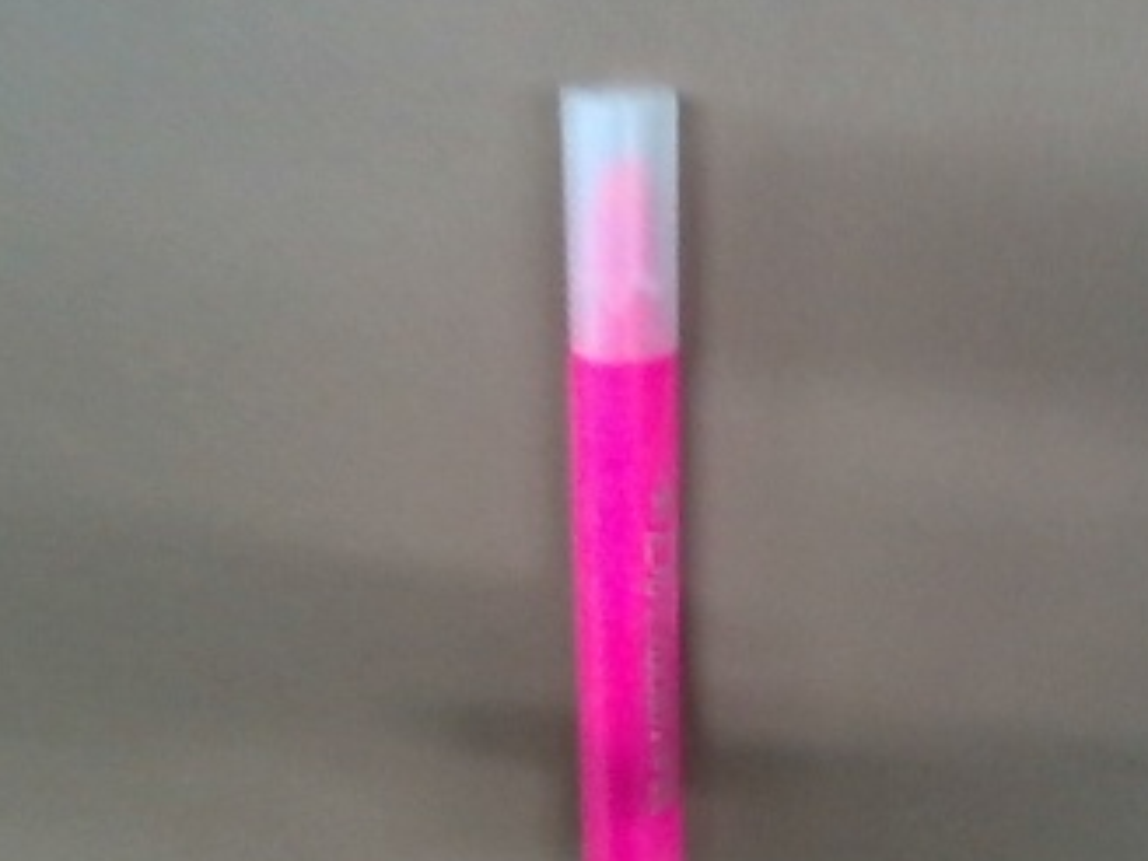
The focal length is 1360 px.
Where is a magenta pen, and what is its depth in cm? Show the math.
Location: (621, 131)
Edges: (572, 513), (680, 512)
Span in the image = sqrt((680 - 572)^2 + (513 - 512)^2) = 108 px
Physical span: about 1.5 cm
Depth = focal length * physical span / span in the image = 1360 * 1.5 / 108 = 18.9 cm
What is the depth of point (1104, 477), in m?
0.197
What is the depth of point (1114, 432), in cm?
19.4
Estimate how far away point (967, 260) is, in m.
0.187
